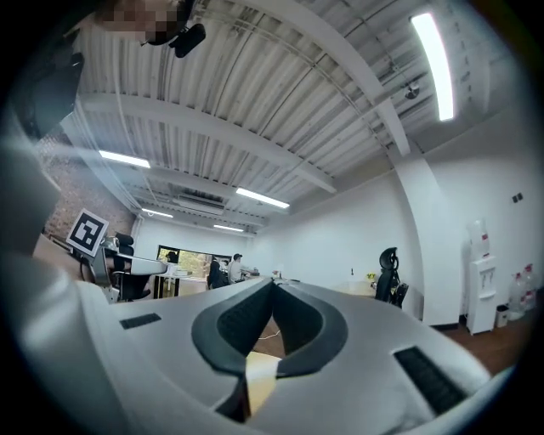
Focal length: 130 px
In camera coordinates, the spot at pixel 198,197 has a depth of 334.0 centimeters.
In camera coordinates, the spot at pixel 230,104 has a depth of 131.1 centimeters.
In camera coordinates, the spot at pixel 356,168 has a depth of 221.8 centimeters.
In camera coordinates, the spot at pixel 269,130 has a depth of 168.8 centimeters.
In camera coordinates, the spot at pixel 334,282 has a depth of 225.5 centimeters.
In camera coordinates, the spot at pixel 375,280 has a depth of 161.6 centimeters.
